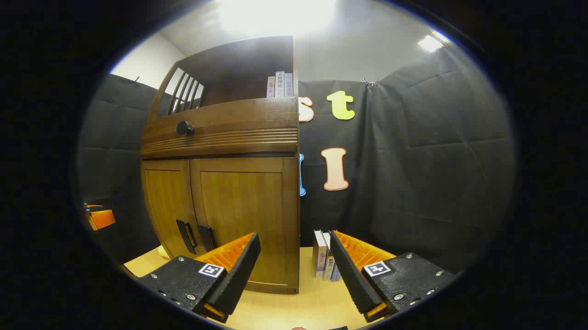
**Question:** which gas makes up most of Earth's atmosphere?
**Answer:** Nitrogen

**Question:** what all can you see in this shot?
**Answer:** A brown wooden cabinet, some books, colorful letter cutouts on a black backdrop, a pale wooden surface and two gripper fingers with orange parts.

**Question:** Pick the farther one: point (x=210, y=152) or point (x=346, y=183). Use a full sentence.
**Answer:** Between point (x=210, y=152) and point (x=346, y=183), the object deeper in the scene is point (x=346, y=183).

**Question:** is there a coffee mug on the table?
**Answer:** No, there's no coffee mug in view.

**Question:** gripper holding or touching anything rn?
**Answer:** Nothing, it's empty

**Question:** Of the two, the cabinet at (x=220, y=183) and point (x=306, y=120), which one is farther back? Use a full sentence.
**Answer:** Of the cabinet at (x=220, y=183) and point (x=306, y=120), the one with the larger depth is point (x=306, y=120).

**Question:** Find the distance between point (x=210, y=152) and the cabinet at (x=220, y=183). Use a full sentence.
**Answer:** Point (x=210, y=152) and the cabinet at (x=220, y=183) sit about 3.6 inches from each other.

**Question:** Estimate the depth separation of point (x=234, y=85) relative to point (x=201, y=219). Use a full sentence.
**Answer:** From the camera, point (x=234, y=85) is more distant than point (x=201, y=219) by 12.7 inches.

